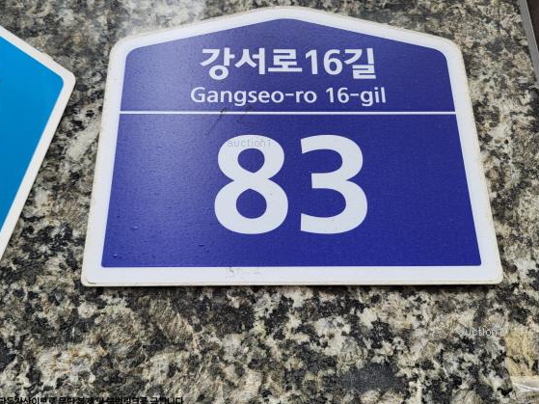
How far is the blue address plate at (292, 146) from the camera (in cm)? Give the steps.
Opposite edges: (92, 180), (486, 180)
Physical span: about 34.2 cm
Span in pixels = 486 - 92 = 394 px
Focal length: about 560 px
Depth = focal length * physical span / span in pixels = 560 * 34.2 / 394 = 48.6 cm
